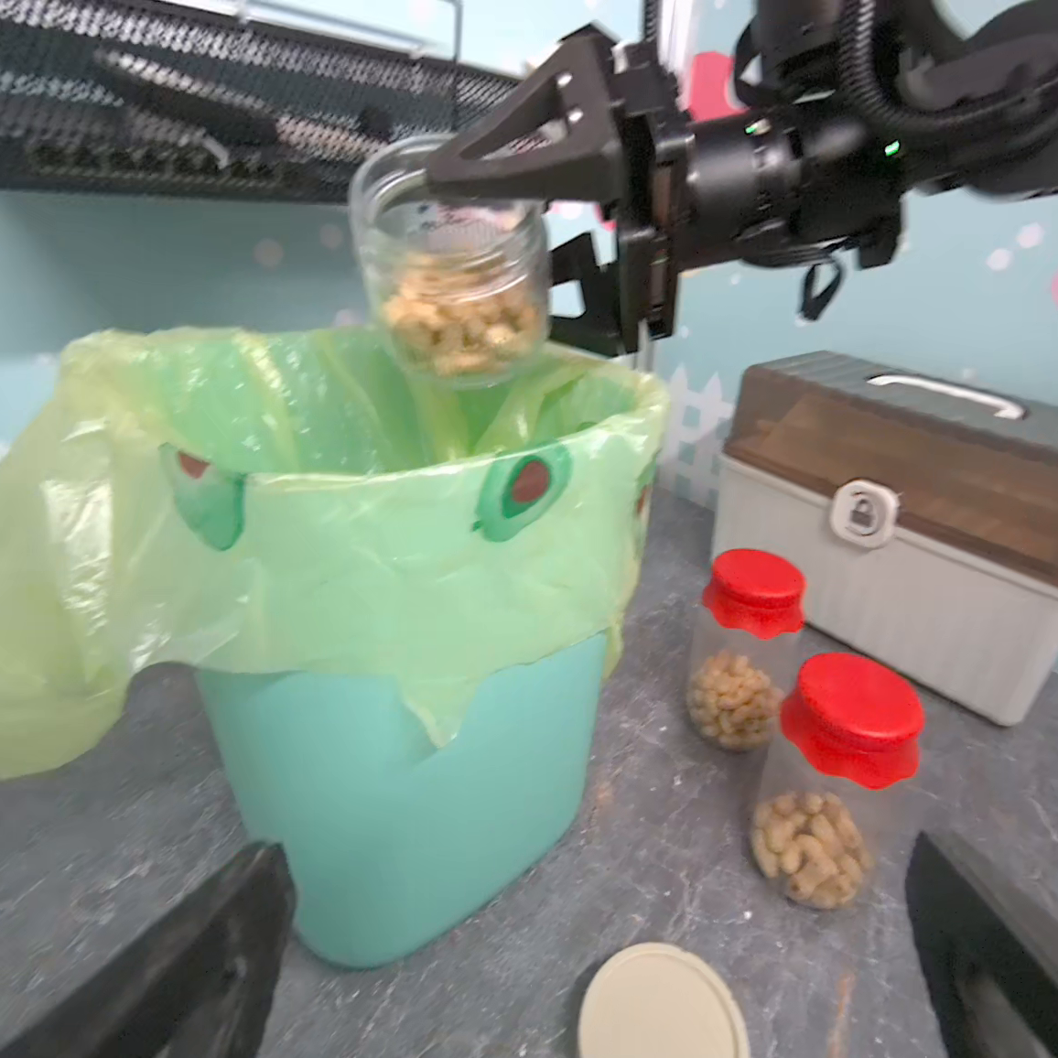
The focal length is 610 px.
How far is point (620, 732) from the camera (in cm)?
46.6
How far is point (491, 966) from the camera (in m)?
0.32
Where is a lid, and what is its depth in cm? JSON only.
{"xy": [1013, 478], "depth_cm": 46.2}
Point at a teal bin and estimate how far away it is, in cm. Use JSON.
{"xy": [409, 825], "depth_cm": 26.6}
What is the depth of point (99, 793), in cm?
38.6
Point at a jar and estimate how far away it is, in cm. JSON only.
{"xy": [842, 757], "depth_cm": 31.2}
